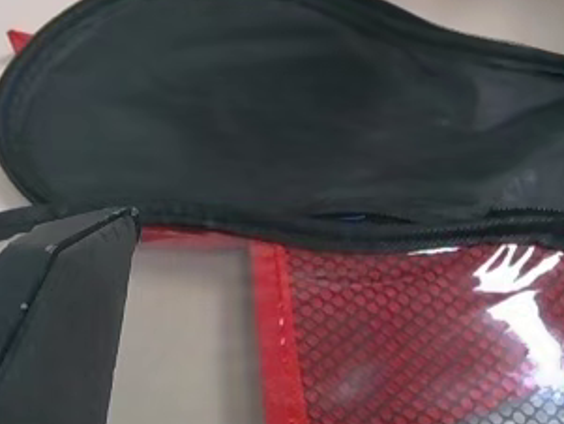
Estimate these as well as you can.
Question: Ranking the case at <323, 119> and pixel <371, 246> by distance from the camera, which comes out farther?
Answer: case at <323, 119>

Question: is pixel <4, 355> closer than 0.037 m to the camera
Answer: no

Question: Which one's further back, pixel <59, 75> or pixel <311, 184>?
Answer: pixel <59, 75>

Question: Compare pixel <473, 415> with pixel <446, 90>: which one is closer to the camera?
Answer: pixel <473, 415>

